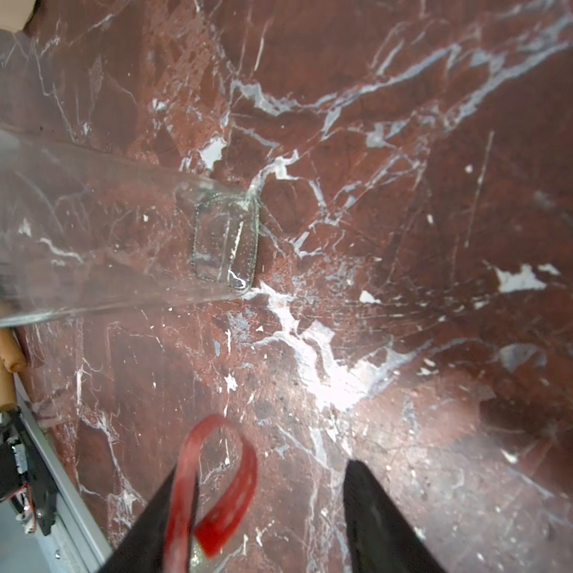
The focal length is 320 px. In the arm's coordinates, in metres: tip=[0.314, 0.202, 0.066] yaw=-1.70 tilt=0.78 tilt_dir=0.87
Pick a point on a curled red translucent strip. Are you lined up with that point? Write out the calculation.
Curled red translucent strip: at (216, 520)
Spot straight below the gripper: (269, 473)
Gap right in the image ≈ 0.007 m, after correcting for the viewing angle (in raw pixels, the point is left of the landing spot)
Gap up in the image ≈ 0.006 m, after correcting for the viewing angle (in raw pixels, the point is below the landing spot)
Image right, in the arm's axes = (cos(yaw), sin(yaw)) = (cos(-1.70), sin(-1.70)) = (-0.129, -0.992)
Image up, in the arm's axes = (-sin(yaw), cos(yaw)) = (0.992, -0.129)
Move = gap right * image right + gap up * image up = 0.007 * (-0.129, -0.992) + 0.006 * (0.992, -0.129) = (0.005, -0.008) m
New position = tip + move = (0.314, 0.202) + (0.005, -0.008) = (0.319, 0.194) m
Distance to move = sqrt(0.005^2 + (-0.008)^2) = 0.009 m
Lined up (within 0.02 m)? 0.009 < 0.02, so yes
